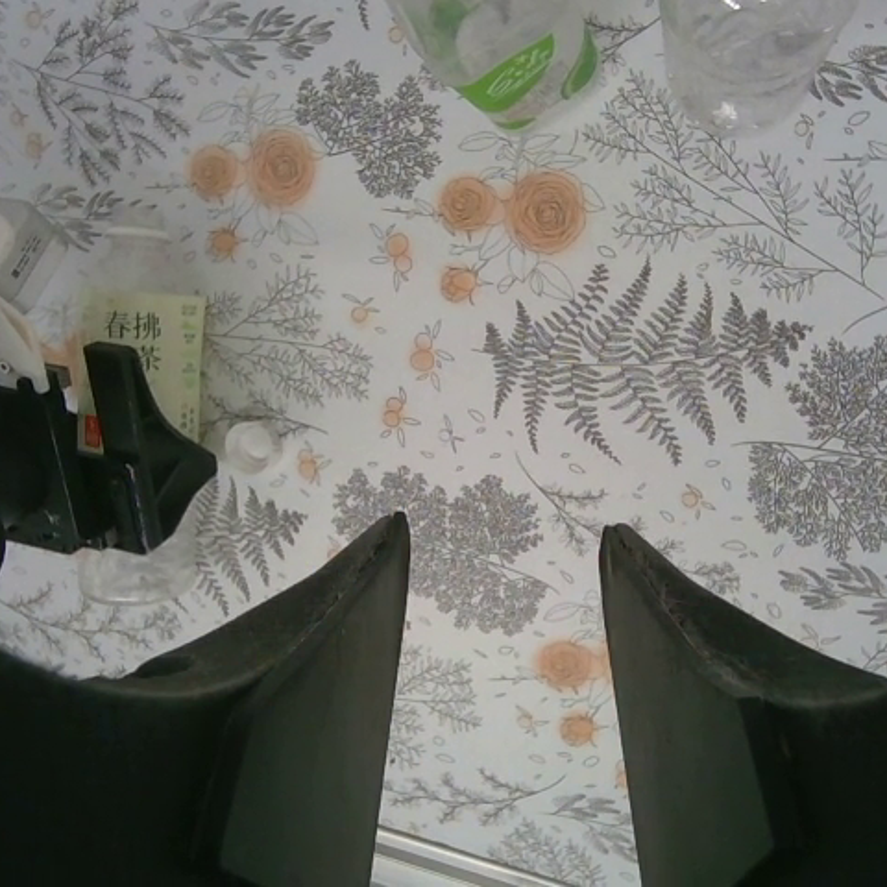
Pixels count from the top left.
- teleop check: sideways distance from claw to the white cap near (248, 440)? A rough figure will do. Tell me briefly.
- Looks like 6 inches to the left.
- how much distance between gripper fingers and the pale-label bottle near (154, 342)
A rough figure will do. Tell me briefly.
- I estimate 12 inches.
- How far left/right must the TCP travel to sit in line with the unlabelled bottle near (751, 47)? A rough figure will do. Tell me briefly.
- 4 inches to the right, more or less.
- what's the forward distance to the green-label bottle near (509, 56) from the fingertips along the gripper's pointing direction
A rough figure will do. Tell me briefly.
- 7 inches.
- Check whether the end effector's approach axis comes within 2 inches of the green-label bottle near (509, 56). Reply YES or NO.
- YES
- How far must the end effector move forward until its tips are level with the unlabelled bottle near (751, 47)? A rough figure will do. Tell me briefly.
- About 10 inches.
